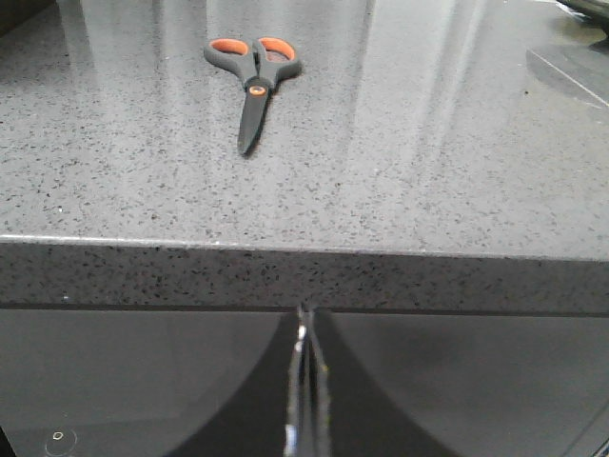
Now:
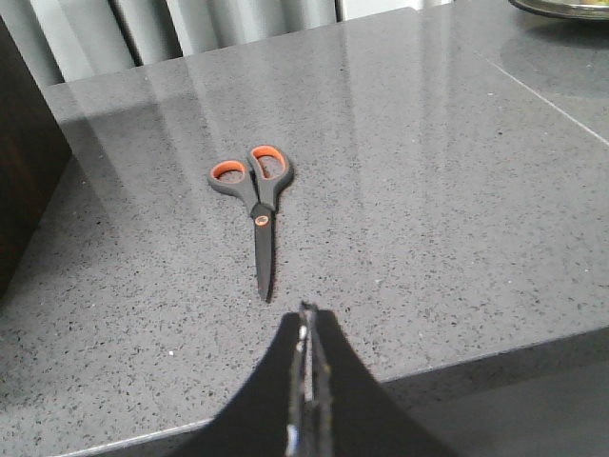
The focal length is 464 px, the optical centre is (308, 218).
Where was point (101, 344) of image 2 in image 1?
[31, 147]
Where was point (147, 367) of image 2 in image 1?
[81, 178]
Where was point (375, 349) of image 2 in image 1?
[362, 223]
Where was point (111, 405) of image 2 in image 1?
[24, 200]
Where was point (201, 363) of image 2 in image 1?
[150, 189]
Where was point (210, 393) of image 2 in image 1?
[153, 217]
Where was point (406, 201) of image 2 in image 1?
[420, 117]
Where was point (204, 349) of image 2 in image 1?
[157, 179]
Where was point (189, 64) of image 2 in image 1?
out of view
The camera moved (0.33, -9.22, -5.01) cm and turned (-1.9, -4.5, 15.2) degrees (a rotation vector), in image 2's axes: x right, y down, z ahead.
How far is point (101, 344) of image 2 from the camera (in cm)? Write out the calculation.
In image 1: (31, 147)
Lens distortion: small
Without the rotation = (31, 147) rotated by (1.9, 4.5, -15.2) degrees = (67, 202)
Parallax in y = 202 - 344 = -142 px
Pixels from centre = 202 - 218 = -16 px
Depth = (focal length × move down - pixels from centre × move ahead) / parallax = (464 × (-9.22) - (-16) × (-5.01)) / (-142) = (-4278.08 - 80.16) / (-142) = -4358.24 / (-142) = 30.7 cm
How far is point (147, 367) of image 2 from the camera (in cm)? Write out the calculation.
In image 1: (81, 178)
Lens distortion: small
Without the rotation = (81, 178) rotated by (1.9, 4.5, -15.2) degrees = (120, 219)
Parallax in y = 219 - 367 = -148 px
Pixels from centre = 219 - 218 = 1 px
Depth = (focal length × move down - pixels from centre × move ahead) / parallax = (464 × (-9.22) - 1 × (-5.01)) / (-148) = (-4278.08 - (-5.01)) / (-148) = -4273.07 / (-148) = 28.9 cm
